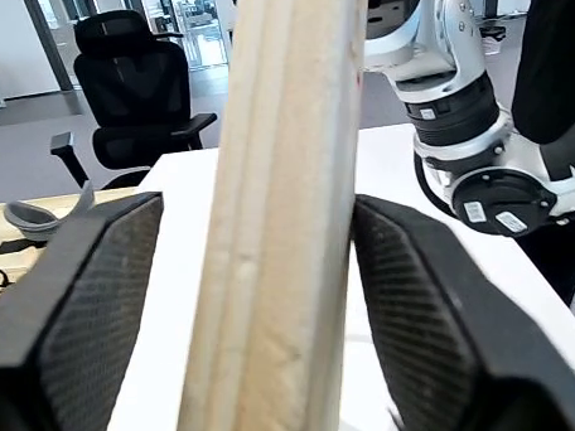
Measured from the camera, the farther of point (233, 92) and point (535, 281) is point (535, 281).
Depth-wise, of point (149, 253) and point (240, 166), the nearer is point (240, 166).
A straight line from point (240, 166) to point (373, 295) would be 4.1 centimetres long.
The estimated depth of point (373, 295) from the camera is 8.6 centimetres.
The depth of point (146, 228) is 8.8 centimetres.
Measured from the camera, point (319, 155) is 7.0 centimetres away.
Point (233, 92) and point (535, 281) are 53.4 centimetres apart.
